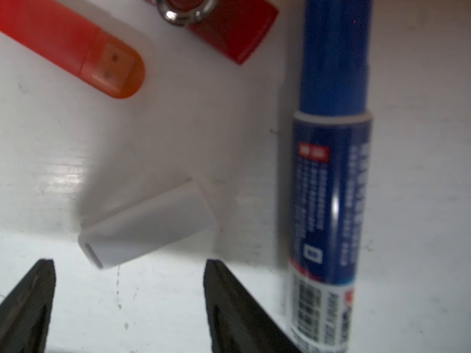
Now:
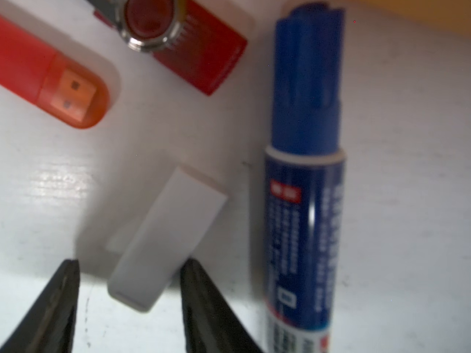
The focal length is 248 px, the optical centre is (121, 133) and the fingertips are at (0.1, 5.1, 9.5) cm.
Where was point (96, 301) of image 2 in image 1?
[128, 265]
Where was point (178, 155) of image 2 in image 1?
[209, 123]
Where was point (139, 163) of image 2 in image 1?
[172, 132]
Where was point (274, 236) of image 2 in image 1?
[301, 196]
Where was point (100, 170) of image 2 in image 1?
[135, 139]
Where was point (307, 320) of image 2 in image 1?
[333, 274]
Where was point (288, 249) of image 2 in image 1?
[315, 206]
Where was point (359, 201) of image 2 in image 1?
[384, 167]
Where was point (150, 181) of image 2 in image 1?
[182, 149]
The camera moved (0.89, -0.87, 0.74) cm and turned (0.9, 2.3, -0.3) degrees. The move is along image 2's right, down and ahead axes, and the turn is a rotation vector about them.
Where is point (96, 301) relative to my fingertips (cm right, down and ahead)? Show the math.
In image 1: (128, 265)
Lens distortion: small
Corrected for the turn = (128, 265) rotated by (-0.9, -2.3, 0.3) degrees = (117, 270)
Disparity in y = 270 - 301 = -31 px
Pixels from centre = 270 - 133 = 137 px
Depth = (focal length * move down - pixels from centre * move ahead) / disparity = (248 * (-0.87) - 137 * 0.74) / (-31) = (-215.76 - 101.38) / (-31) = -317.14 / (-31) = 10.2 cm
Right of the camera ≈ -1.0 cm
Down from the camera ≈ 6.5 cm
From the fingertips = (right, down, depth) - fingertips = (-1.0, 6.5, 10.2) - (0.1, 5.1, 9.5) = (-1.1, 1.4, 0.7) cm
If I closed now, would that point be between the fingertips? maybe
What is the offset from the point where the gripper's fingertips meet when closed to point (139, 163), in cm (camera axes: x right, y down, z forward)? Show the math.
In image 1: (172, 132)
Lens distortion: small, but non-square pixels can throw off triangulation
Depth ≈ 9.0 cm
Right of the camera = (x - centre x) * depth / focal length = (139 - 121) * 9.0 / 248 = 0.7 cm
Down from the camera = (y - centre y) * depth / focal length = (163 - 133) * 9.0 / 248 = 1.1 cm
From the fingertips = (right, down, depth) - fingertips = (0.7, 1.1, 9.0) - (0.1, 5.1, 9.5) = (0.6, -4.0, -0.5) cm
If I closed now, would that point be between the fingertips? no
